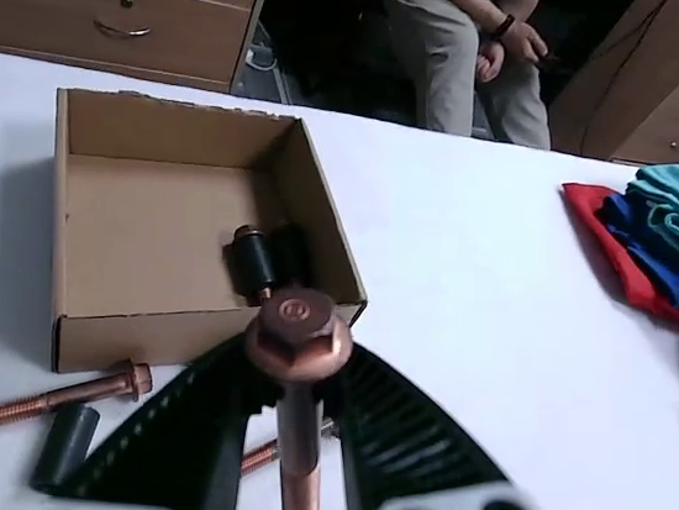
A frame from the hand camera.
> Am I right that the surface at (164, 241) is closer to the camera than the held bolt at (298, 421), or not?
no
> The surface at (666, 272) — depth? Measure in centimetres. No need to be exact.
45 cm
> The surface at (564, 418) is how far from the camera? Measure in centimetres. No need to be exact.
37 cm
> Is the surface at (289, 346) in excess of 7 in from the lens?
no
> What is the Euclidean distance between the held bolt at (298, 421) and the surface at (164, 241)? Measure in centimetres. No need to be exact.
23 cm
